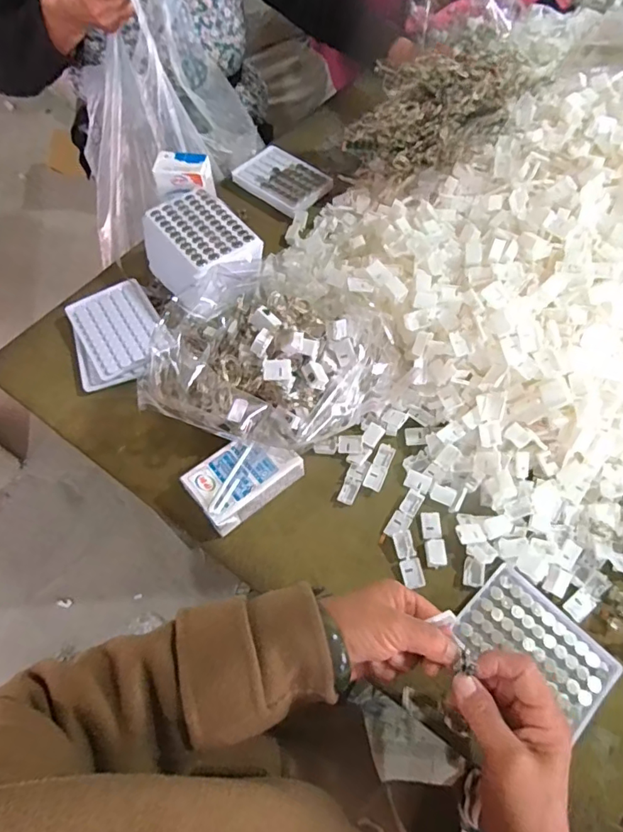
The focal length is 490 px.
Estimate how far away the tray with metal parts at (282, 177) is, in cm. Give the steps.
Edges: (231, 173), (333, 186)
Real size ≈ 15.5 cm
Size in the image = √((333 − 231)² + (186 − 173)²) = 103 px
Depth = focal length × real size ÷ size in the image = 490 × 15.5 ÷ 103 = 73.7 cm
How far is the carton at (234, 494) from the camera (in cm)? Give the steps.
Edges: (209, 521), (297, 454)
Real size ≈ 11.5 cm
Size in the image = √((297 − 209)² + (521 − 454)²) = 111 px
Depth = focal length × real size ÷ size in the image = 490 × 11.5 ÷ 111 = 50.8 cm
